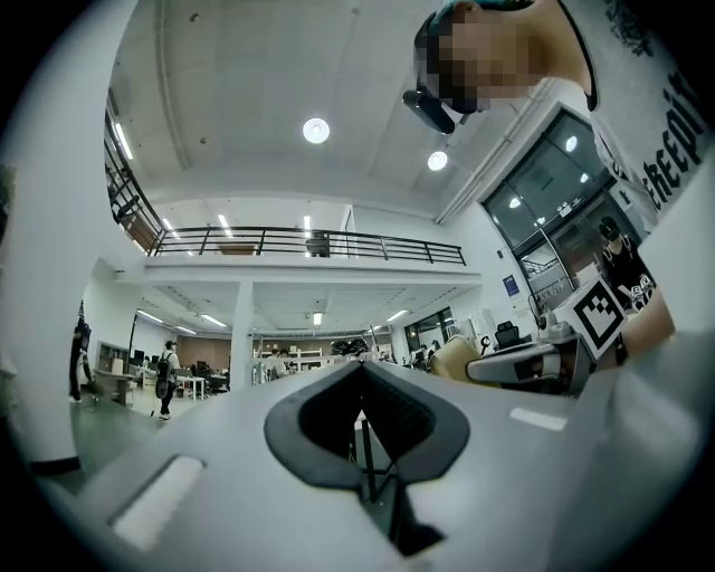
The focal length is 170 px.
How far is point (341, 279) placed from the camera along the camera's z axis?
2872 millimetres

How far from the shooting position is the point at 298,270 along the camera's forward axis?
8.945 ft

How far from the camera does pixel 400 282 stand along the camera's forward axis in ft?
10.506

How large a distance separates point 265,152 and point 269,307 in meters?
4.128

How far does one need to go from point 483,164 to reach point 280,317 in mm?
7102

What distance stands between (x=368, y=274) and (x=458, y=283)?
2272 millimetres

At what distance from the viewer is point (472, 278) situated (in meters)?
3.913

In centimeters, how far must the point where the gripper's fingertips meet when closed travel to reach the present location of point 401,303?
519.9

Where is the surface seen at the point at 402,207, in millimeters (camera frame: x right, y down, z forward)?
(1189, -2100, 4486)

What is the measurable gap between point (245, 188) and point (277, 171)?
93.9 cm

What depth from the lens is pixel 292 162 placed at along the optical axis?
12.691 feet

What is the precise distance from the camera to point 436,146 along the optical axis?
143.57 inches

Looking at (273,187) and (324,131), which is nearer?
(324,131)

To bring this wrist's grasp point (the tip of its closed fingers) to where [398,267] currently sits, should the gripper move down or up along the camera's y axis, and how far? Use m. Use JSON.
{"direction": "up", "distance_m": 0.326}

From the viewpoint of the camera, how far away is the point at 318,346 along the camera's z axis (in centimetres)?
693.8

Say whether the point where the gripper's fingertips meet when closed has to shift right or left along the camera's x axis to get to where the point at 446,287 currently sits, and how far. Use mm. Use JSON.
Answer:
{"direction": "right", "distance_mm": 2038}

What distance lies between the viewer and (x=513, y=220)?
3.365 metres

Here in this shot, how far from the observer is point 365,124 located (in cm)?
324.8

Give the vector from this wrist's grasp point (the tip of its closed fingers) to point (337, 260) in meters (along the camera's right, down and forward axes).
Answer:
(-0.403, -0.415, 2.816)

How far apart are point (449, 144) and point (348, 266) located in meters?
3.824

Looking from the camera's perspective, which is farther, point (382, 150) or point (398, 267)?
point (382, 150)

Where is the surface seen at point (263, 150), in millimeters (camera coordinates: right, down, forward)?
(-2533, -3419, 3388)

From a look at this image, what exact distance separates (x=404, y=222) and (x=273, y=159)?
410.1 centimetres

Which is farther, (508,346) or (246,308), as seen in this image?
(508,346)

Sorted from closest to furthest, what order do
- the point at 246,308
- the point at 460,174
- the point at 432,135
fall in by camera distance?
the point at 246,308
the point at 432,135
the point at 460,174

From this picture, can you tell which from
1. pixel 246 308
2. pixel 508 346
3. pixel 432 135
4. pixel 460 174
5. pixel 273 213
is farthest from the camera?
pixel 273 213

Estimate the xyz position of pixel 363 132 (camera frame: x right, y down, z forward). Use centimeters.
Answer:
(7.6, -372.6, 342.1)
